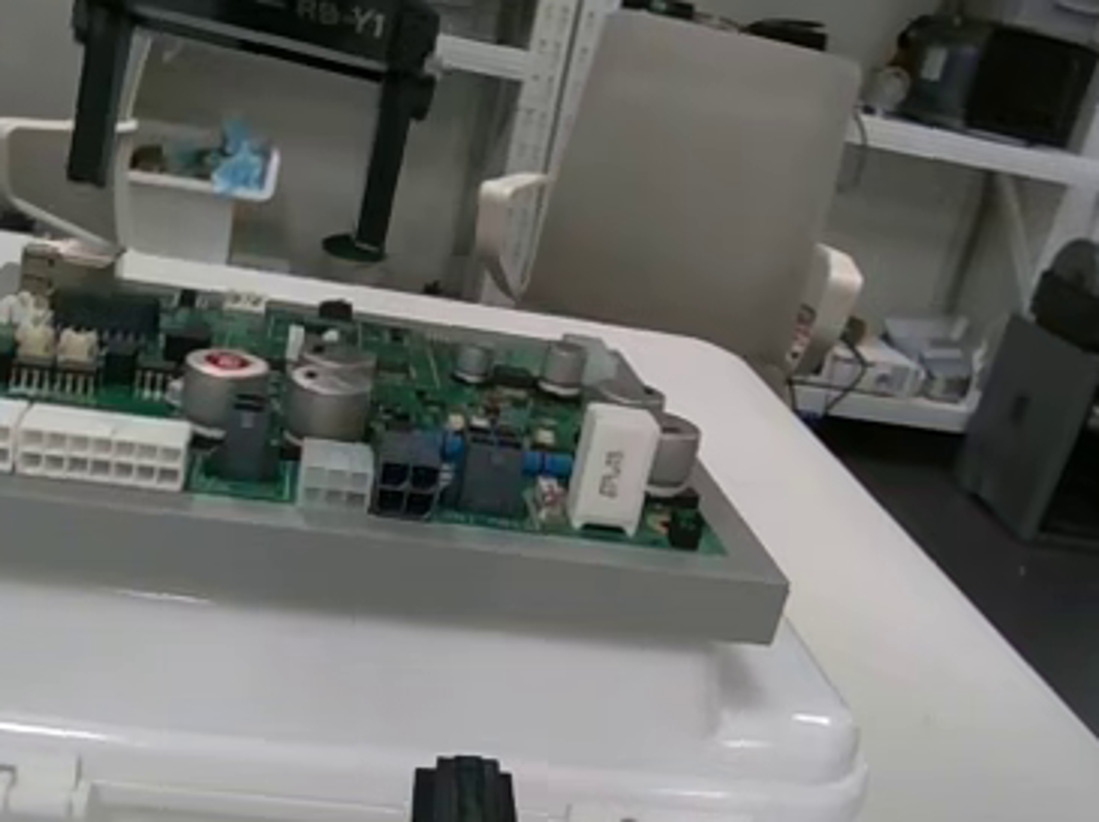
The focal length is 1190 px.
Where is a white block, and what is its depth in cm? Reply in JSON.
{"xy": [612, 465], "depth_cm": 24.9}
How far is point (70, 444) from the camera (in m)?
0.228
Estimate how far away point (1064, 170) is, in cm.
290.9
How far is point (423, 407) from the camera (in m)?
0.296
